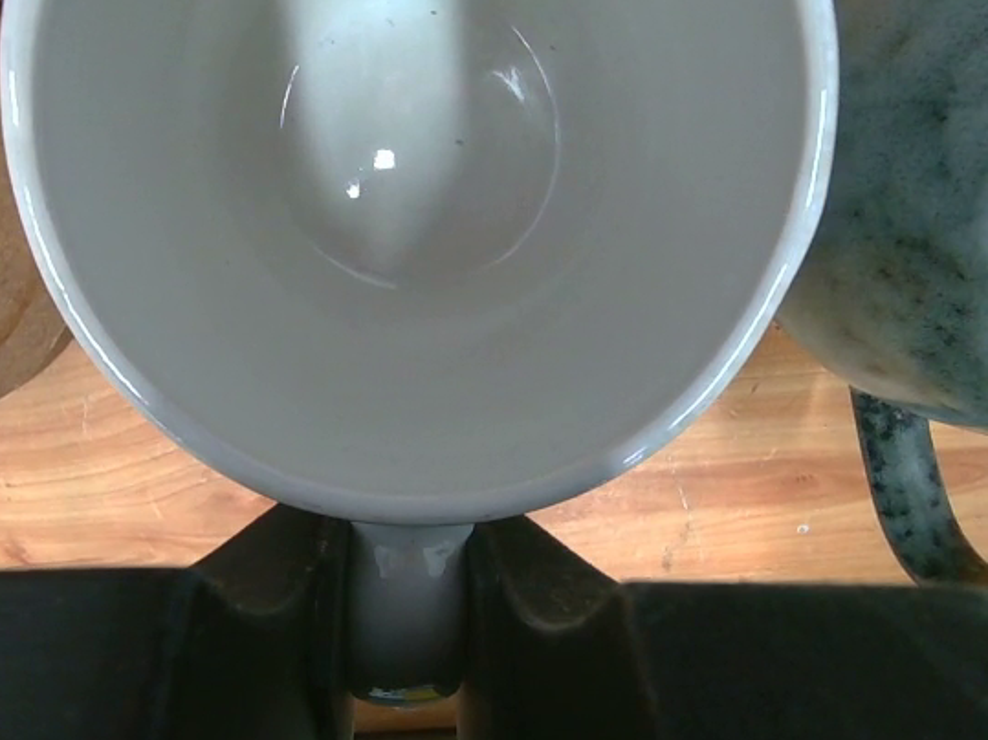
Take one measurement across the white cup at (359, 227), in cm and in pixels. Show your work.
Real size ~ 7.9 cm
Opposite edges: (26, 227), (812, 227)
Size in the image = 812 - 26 = 786 px
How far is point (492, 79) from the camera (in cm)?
12.8
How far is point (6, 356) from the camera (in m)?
0.168
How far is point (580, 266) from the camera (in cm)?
10.6
